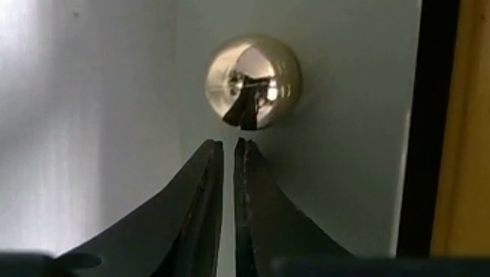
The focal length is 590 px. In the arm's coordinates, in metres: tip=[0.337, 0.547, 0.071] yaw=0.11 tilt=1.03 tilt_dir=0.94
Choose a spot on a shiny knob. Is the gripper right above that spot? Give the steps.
Shiny knob: at (253, 83)
Where the gripper would land: (114, 119)
Offset right in the image ≈ -0.007 m (as if seen from straight overhead; perspective puts the point's pixel right of the landing spot)
Offset up in the image ≈ 0.021 m
Image right, in the arm's axes = (cos(yaw), sin(yaw)) = (cos(0.11), sin(0.11)) = (0.994, 0.110)
Image up, in the arm's axes = (-sin(yaw), cos(yaw)) = (-0.110, 0.994)
Move = offset right × image right + offset up × image up = -0.007 × (0.994, 0.110) + 0.021 × (-0.110, 0.994) = (-0.009, 0.020) m
Target = tip + move = (0.337, 0.547) + (-0.009, 0.020) = (0.328, 0.567) m
Length of the move = √((-0.009)² + 0.020²) = 0.022 m
Lined up (within 0.02 m)? 0.022 ≥ 0.02, so no
